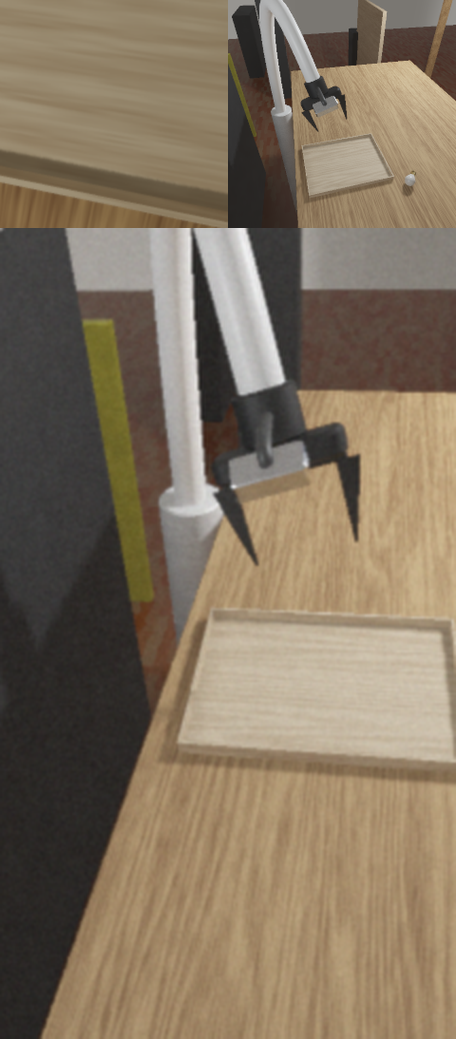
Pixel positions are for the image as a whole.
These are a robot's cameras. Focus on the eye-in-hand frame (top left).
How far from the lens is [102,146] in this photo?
9.45 inches

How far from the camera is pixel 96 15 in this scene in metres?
0.23

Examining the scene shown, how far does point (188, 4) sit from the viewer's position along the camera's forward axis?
0.734 feet

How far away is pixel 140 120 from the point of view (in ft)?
0.77

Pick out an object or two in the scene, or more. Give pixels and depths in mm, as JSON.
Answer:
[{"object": "tray", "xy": [94, 59], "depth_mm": 232}]
